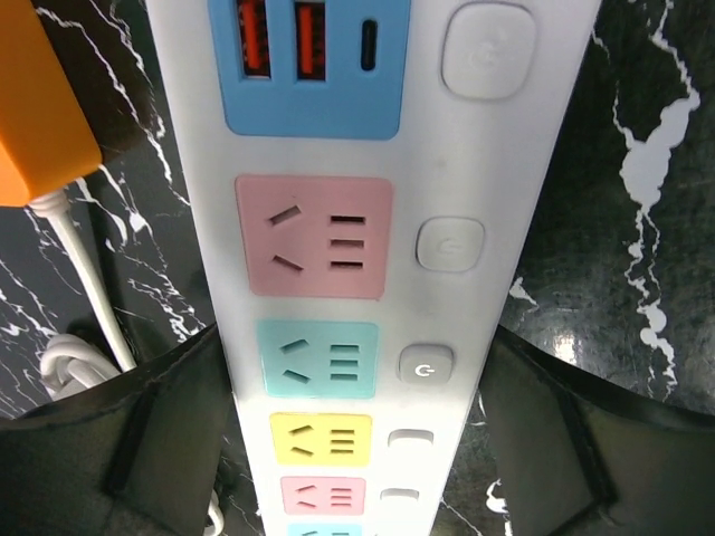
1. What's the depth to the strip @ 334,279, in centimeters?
about 10.4 cm
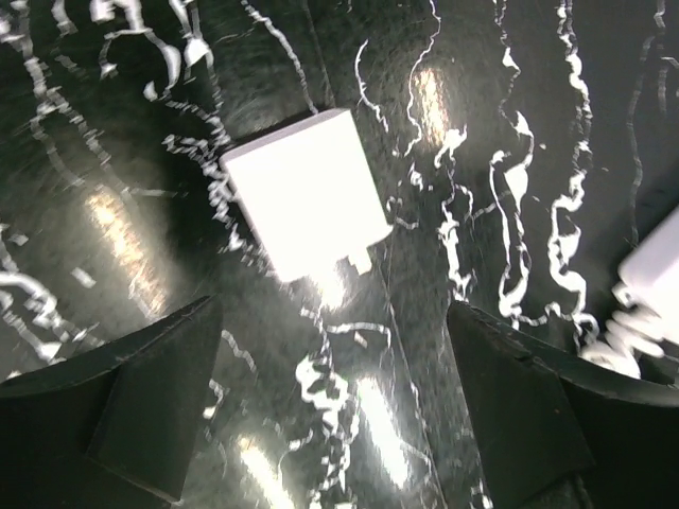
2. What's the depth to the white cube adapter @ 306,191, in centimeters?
about 16.5 cm
